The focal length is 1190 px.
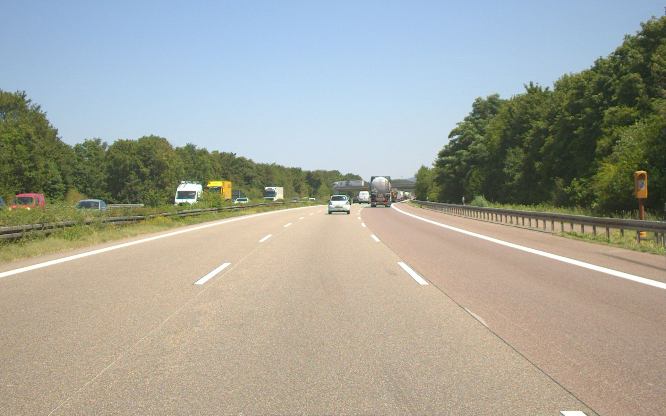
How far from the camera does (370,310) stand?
15.5m

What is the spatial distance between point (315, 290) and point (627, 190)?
138 ft

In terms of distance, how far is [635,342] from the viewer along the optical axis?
12.3 m

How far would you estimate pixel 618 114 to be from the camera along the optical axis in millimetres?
72253

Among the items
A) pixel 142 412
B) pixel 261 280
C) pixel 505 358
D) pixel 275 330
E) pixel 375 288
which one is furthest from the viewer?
pixel 261 280

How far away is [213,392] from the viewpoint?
357 inches

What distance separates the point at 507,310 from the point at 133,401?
7.88 meters

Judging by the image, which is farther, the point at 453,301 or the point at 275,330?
the point at 453,301

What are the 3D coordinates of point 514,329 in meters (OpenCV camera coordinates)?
(2.08, 1.41, 13.43)

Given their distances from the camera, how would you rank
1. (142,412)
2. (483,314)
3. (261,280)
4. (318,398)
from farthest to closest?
(261,280) > (483,314) > (318,398) > (142,412)

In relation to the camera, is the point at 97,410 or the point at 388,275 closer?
the point at 97,410

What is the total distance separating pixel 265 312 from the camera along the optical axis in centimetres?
1525

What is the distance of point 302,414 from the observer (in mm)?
8259

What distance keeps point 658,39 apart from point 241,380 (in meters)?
67.1

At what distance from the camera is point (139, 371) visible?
10235 mm

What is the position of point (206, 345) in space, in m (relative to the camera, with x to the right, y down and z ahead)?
(-1.25, 1.41, 11.95)

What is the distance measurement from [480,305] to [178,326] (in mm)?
4554

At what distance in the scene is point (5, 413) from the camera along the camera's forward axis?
819 centimetres

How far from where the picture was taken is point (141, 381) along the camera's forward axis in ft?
31.5

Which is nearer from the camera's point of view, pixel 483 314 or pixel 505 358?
pixel 505 358

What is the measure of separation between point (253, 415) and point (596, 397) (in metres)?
2.65

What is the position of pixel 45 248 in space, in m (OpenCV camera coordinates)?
(-7.27, 1.12, 30.25)

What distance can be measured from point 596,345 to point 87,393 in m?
5.43
